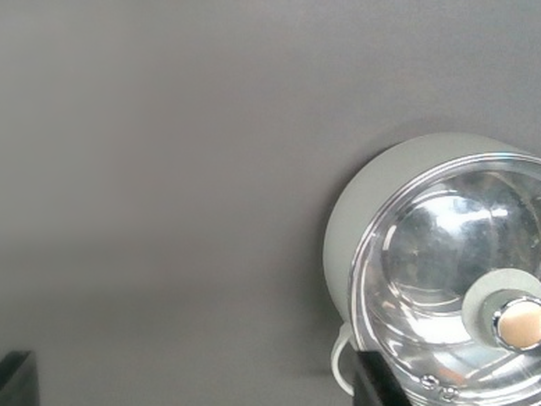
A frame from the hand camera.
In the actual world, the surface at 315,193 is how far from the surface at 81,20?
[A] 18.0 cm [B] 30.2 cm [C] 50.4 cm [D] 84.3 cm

B

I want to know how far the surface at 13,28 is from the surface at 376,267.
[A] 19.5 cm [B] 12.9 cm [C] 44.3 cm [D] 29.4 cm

C

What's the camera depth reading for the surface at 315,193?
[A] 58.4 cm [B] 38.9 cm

A

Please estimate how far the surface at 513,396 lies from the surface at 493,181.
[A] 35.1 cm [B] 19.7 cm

B

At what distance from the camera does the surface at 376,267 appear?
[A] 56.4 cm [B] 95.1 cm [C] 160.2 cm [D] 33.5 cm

A

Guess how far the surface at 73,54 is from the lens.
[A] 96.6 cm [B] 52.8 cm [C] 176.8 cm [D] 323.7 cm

B

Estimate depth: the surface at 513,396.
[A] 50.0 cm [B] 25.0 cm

A

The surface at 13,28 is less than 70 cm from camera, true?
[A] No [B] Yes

B

